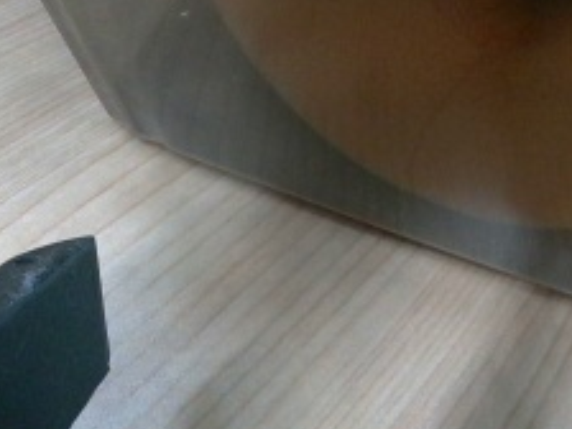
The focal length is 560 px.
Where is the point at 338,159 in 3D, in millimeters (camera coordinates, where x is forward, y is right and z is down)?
(123, 12, -12)

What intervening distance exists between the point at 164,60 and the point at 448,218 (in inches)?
2.67

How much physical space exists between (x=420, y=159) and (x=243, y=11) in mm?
40

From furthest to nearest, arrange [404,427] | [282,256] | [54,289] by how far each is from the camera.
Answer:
[282,256], [404,427], [54,289]

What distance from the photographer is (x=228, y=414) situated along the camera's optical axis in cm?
11.7

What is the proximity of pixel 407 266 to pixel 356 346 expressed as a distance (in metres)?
0.024

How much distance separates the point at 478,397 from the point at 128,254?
8.8 cm

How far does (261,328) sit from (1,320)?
0.068 metres

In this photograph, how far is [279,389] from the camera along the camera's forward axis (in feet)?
0.393

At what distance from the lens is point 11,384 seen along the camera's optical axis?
0.068 meters

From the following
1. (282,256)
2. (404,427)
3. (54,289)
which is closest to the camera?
(54,289)

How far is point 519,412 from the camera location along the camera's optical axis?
0.383 ft

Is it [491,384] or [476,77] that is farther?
[491,384]

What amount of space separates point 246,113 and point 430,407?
7.6cm

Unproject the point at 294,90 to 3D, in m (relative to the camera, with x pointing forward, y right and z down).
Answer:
(0.110, 0.002, -0.024)

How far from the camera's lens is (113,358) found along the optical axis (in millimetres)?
124

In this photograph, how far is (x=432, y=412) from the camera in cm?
11.7

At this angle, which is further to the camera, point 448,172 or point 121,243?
point 121,243

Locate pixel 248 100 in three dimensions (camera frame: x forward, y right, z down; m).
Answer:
(0.119, -0.008, -0.024)

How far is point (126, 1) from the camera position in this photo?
0.364 ft

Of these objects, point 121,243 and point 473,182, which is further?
point 121,243

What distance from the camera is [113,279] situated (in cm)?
13.4

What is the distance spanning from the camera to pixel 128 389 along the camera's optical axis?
4.73 inches
